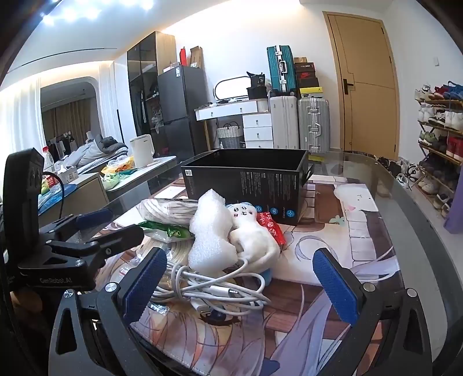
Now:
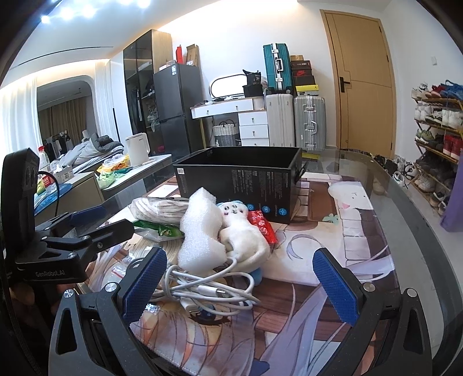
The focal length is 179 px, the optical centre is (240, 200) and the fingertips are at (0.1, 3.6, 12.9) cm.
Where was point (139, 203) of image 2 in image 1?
[148, 204]
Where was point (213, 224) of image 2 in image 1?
[224, 225]
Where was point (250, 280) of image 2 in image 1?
[261, 281]
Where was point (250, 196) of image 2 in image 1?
[258, 198]
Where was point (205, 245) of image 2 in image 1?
[216, 246]
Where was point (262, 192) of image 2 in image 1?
[270, 194]
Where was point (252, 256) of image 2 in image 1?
[262, 257]
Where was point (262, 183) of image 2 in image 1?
[271, 185]
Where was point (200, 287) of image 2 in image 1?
[212, 287]
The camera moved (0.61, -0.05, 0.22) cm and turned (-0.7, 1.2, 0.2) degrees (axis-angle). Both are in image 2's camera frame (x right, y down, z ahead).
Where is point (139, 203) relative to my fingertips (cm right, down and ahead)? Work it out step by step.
Same point in image 1: (148, 204)
Lens distortion: too large to triangulate
Estimated depth ≈ 17.2 cm
Right of the camera ≈ -10.9 cm
Down from the camera ≈ 0.3 cm
Offset = (right, down, depth) − fingertips = (-10.9, 0.3, 17.2) − (0.1, 3.6, 12.9) = (-11.0, -3.3, 4.3) cm
Between the fingers? no
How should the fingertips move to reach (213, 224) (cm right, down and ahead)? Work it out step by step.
Same point in image 1: (224, 225)
Lens distortion: small
Without the rotation = (224, 225) rotated by (0.7, -1.2, -0.2) degrees = (220, 223)
Shift in x = 220 − 213 = 7 px, too small to triangulate
Estimated depth ≈ 15.5 cm
Right of the camera = (x − centre x) × depth ÷ focal length = (213 − 240) × 15.5 ÷ 179 = -2.3 cm
Down from the camera = (y − centre y) × depth ÷ focal length = (224 − 200) × 15.5 ÷ 179 = 2.1 cm
Offset = (right, down, depth) − fingertips = (-2.3, 2.1, 15.5) − (0.1, 3.6, 12.9) = (-2.4, -1.5, 2.6) cm
Between the fingers? no
